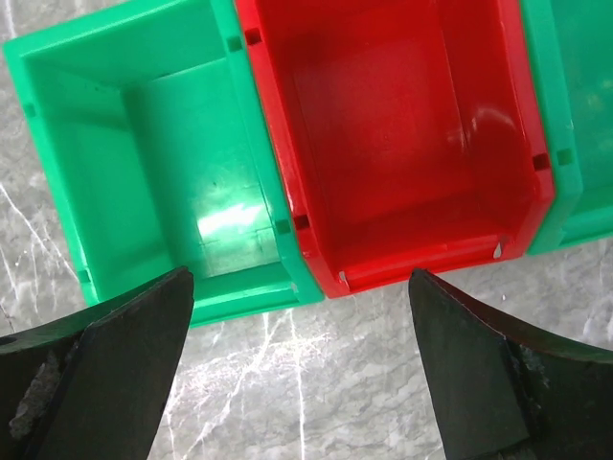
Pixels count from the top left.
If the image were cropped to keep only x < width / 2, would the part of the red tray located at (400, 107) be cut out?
yes
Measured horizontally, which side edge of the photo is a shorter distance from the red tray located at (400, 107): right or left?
right
